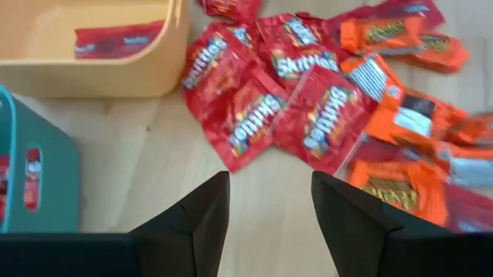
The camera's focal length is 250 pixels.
Input: If a vertical crop line were drawn between the red candy packet at x=322, y=121 and the orange wrapper at x=406, y=184, which side, left or right, should you keep to retain the orange wrapper at x=406, y=184?
Output: right
Input: After a left-right mirror of this image, would the red candy packet at x=322, y=121 sit in the right or left half?
Output: left
Input: If the orange wrapper at x=406, y=184 were removed, would the number of items to the left of the gripper, from the camera's view, go down?
Output: no
